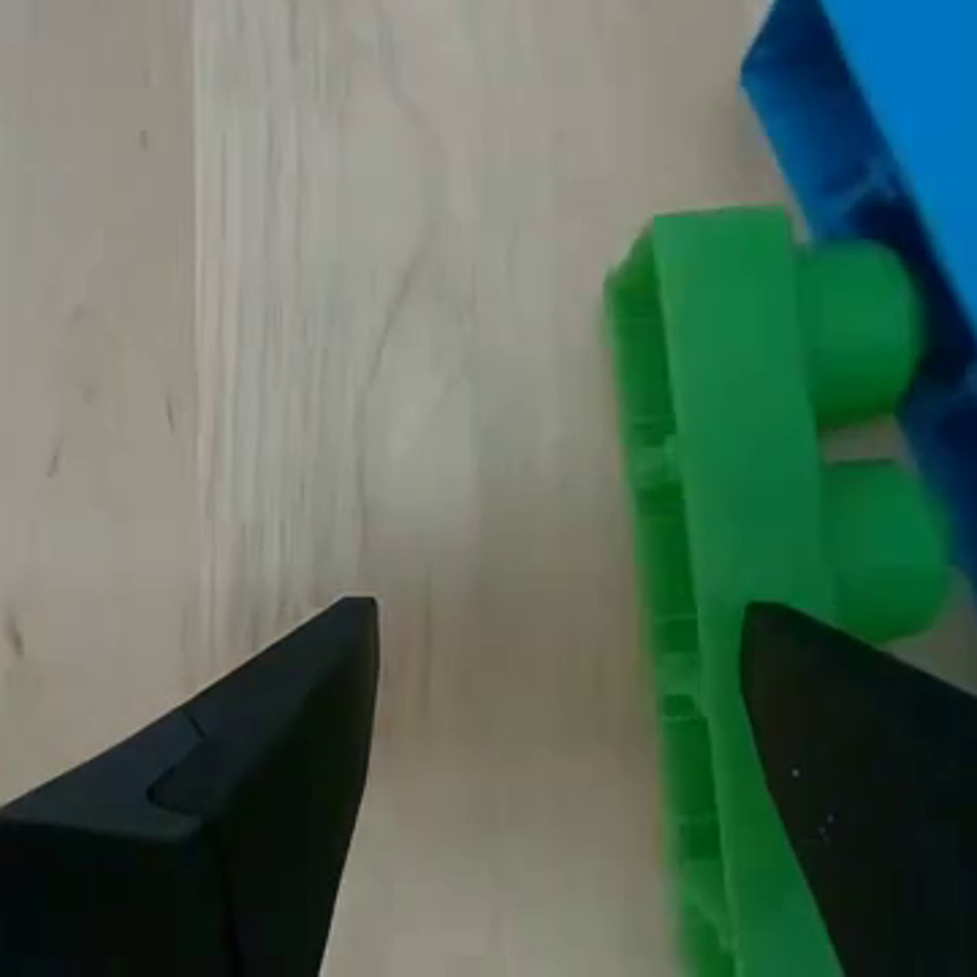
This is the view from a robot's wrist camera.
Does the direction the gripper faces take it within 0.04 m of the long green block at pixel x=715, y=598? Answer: yes
